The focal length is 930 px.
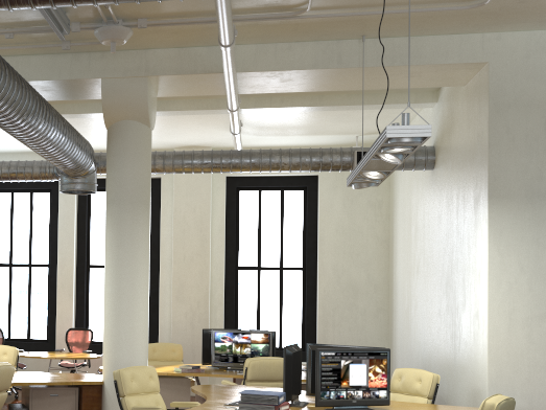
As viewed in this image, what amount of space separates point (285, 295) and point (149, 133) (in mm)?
14572

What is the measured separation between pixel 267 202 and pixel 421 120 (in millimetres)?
10948

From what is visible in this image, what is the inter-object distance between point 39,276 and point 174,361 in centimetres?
948

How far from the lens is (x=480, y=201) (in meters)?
10.6

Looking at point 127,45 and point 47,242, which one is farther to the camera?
point 47,242

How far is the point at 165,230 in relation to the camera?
56.1 ft

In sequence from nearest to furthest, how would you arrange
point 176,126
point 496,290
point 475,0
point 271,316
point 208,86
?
1. point 475,0
2. point 496,290
3. point 208,86
4. point 176,126
5. point 271,316

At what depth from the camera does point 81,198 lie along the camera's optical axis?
56.8ft

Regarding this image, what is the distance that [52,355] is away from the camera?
14.7 meters

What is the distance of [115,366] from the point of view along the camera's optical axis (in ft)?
33.8

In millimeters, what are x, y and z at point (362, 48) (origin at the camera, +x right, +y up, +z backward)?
(871, 1609, -10419)

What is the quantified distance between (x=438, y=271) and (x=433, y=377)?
2666 mm

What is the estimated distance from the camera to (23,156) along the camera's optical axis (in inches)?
677

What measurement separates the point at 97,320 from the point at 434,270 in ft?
40.3

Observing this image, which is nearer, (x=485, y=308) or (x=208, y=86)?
(x=485, y=308)

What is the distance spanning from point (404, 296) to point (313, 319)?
226 centimetres

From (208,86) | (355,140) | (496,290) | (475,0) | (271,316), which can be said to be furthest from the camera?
(271,316)

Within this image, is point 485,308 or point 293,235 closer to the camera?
point 485,308

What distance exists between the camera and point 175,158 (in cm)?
1309

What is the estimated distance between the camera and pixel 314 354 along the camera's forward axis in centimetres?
933

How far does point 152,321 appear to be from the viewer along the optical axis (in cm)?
1711

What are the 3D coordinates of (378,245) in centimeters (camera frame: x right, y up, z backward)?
(173, -71, -1715)

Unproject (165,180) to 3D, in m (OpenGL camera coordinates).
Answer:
(-1.91, 0.46, -17.20)
